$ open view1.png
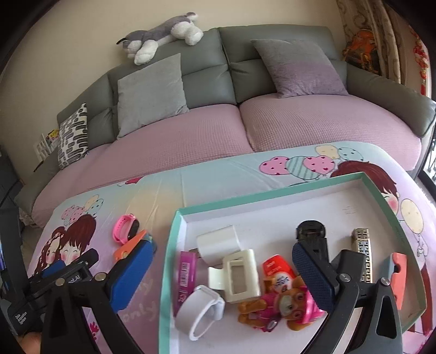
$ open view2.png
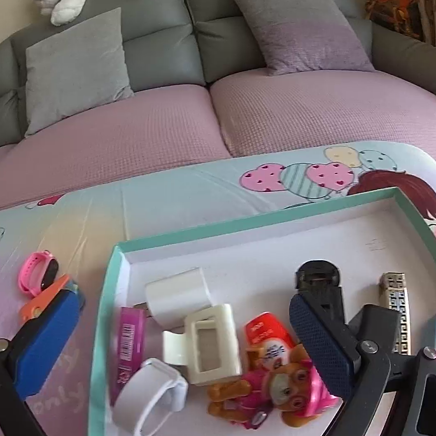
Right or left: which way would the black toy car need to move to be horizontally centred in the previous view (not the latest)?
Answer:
Left
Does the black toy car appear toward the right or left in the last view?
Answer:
Right
